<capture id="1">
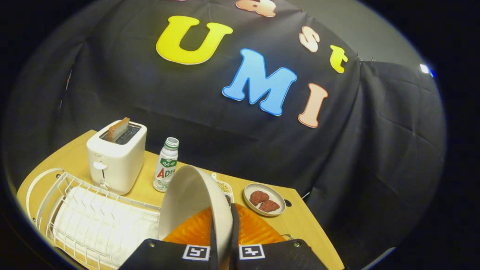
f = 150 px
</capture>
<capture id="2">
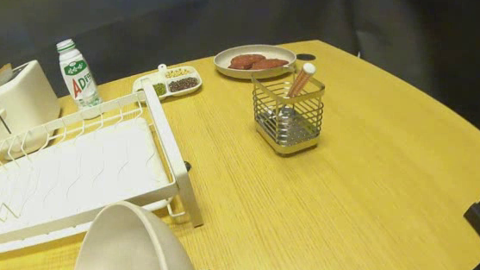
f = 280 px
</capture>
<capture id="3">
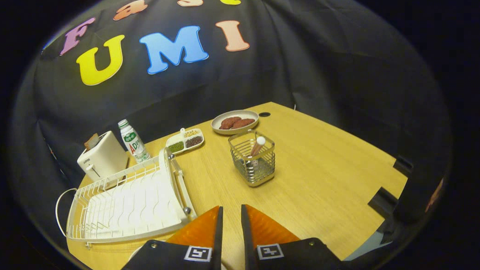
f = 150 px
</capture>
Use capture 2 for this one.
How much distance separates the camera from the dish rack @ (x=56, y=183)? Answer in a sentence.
The distance from the camera to the dish rack @ (x=56, y=183) comes out to 13.8 in.

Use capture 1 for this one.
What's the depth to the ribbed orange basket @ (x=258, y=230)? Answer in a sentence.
The distance between the lens and the ribbed orange basket @ (x=258, y=230) is 3.3 in.

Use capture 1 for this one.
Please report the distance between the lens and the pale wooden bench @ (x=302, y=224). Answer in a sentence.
In camera coordinates, the pale wooden bench @ (x=302, y=224) has a depth of 17.3 in.

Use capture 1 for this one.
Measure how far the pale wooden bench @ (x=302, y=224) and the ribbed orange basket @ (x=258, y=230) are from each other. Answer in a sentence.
The straight-line distance between the pale wooden bench @ (x=302, y=224) and the ribbed orange basket @ (x=258, y=230) is 20.4 in.

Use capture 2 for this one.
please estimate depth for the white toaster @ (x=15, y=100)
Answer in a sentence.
Relative to the camera, the white toaster @ (x=15, y=100) sits at a depth of 14.6 in.

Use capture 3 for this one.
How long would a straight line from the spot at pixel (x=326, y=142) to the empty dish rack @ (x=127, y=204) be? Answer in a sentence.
The distance from the spot at pixel (x=326, y=142) to the empty dish rack @ (x=127, y=204) is 22.6 in.

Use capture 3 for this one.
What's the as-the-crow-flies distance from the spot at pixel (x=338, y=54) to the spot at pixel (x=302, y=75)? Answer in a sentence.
The real-world distance between the spot at pixel (x=338, y=54) and the spot at pixel (x=302, y=75) is approximately 12.3 in.

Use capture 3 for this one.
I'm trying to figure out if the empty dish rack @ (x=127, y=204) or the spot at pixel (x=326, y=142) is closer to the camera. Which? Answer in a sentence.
The empty dish rack @ (x=127, y=204) and the spot at pixel (x=326, y=142) differ in depth, and the closer of them is the empty dish rack @ (x=127, y=204).

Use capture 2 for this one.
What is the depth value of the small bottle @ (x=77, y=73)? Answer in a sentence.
The depth of the small bottle @ (x=77, y=73) is 18.0 in.

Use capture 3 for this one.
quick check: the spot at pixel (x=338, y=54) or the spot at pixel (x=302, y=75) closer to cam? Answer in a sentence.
Depth-wise, of the spot at pixel (x=338, y=54) and the spot at pixel (x=302, y=75), the nearer is the spot at pixel (x=338, y=54).

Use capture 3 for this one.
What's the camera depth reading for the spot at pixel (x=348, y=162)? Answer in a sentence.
Relative to the camera, the spot at pixel (x=348, y=162) sits at a depth of 11.2 in.

